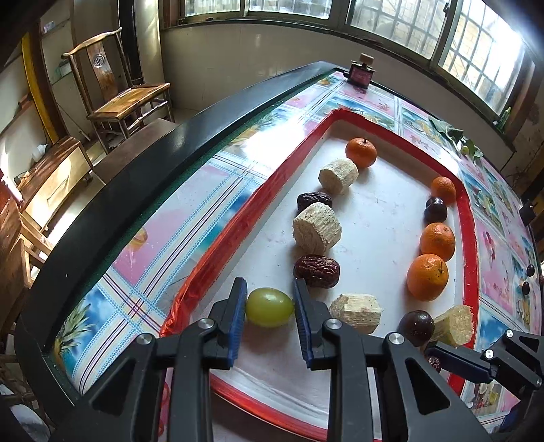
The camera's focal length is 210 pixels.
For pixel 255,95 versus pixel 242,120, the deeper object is pixel 255,95.
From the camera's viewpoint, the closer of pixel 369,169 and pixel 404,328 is pixel 404,328.
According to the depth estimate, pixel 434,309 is 129 mm from the camera.
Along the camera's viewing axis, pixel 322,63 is 471 mm out.
